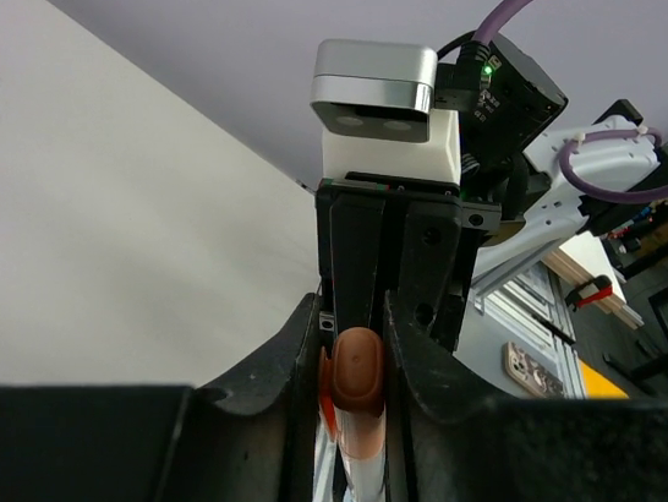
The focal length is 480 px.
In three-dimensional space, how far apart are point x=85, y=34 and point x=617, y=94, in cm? Close to 73 centimeters.
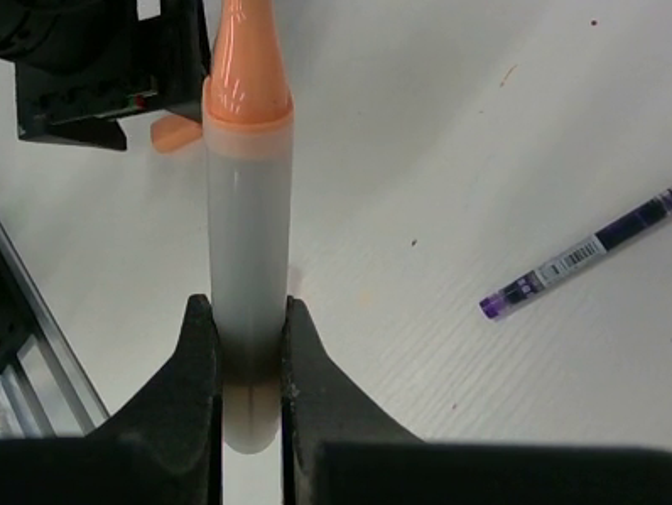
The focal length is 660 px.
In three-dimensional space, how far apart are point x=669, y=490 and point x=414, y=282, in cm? Close to 30 centimeters.
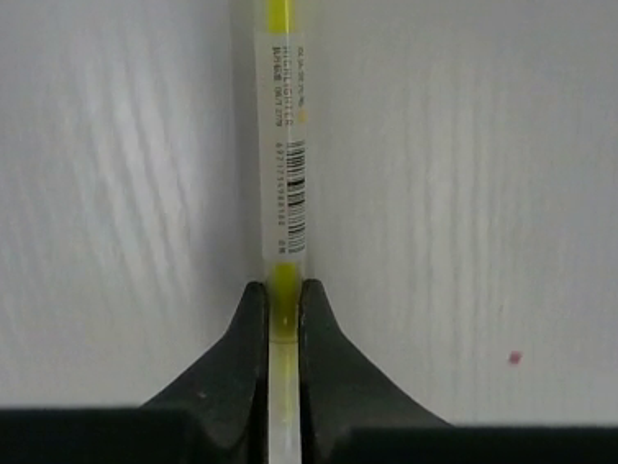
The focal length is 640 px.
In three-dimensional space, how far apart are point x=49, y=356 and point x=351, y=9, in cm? Close to 11 centimeters.
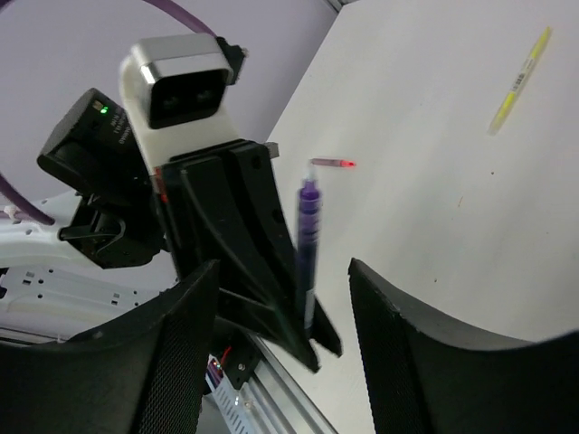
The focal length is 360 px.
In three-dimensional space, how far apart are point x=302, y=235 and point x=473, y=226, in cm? Close to 31 centimeters.
